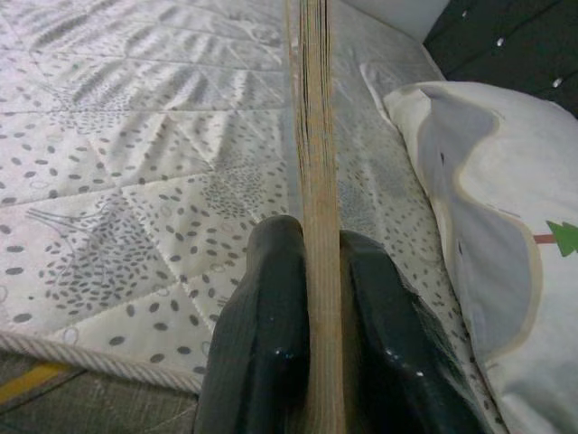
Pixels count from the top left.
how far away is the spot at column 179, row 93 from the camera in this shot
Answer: around 430 mm
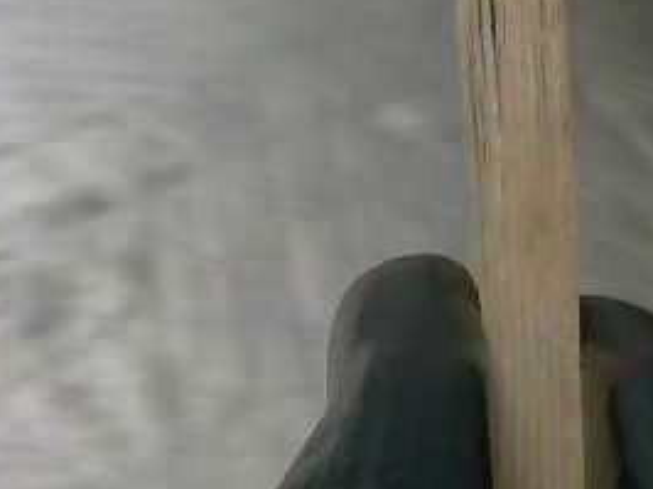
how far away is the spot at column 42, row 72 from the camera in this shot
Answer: around 844 mm
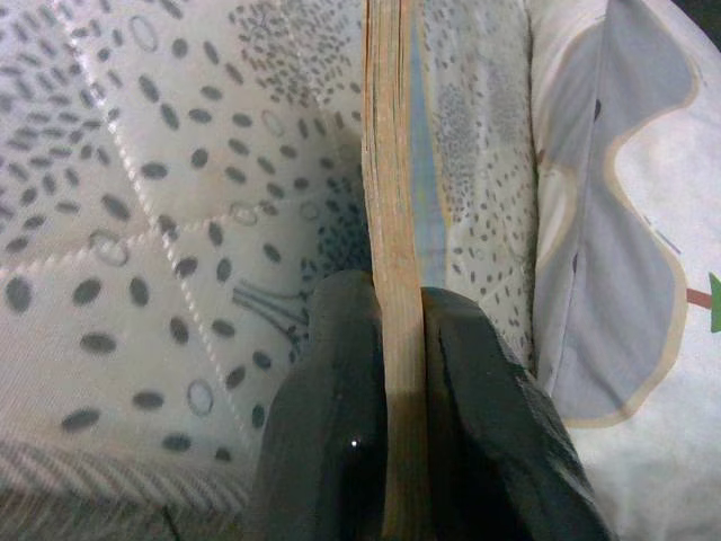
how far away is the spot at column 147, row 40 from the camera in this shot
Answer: around 127 mm
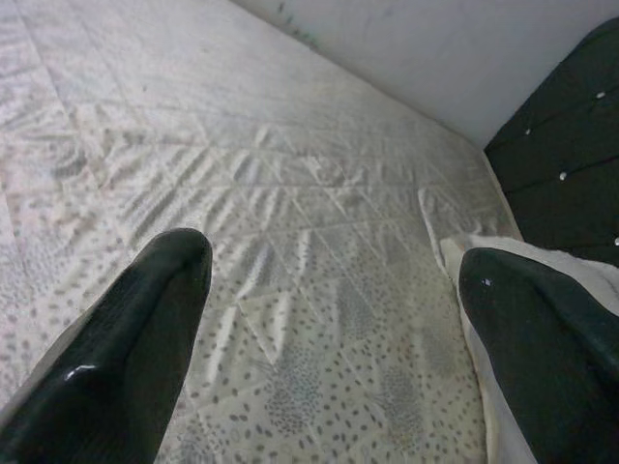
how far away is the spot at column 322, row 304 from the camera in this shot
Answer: around 520 mm
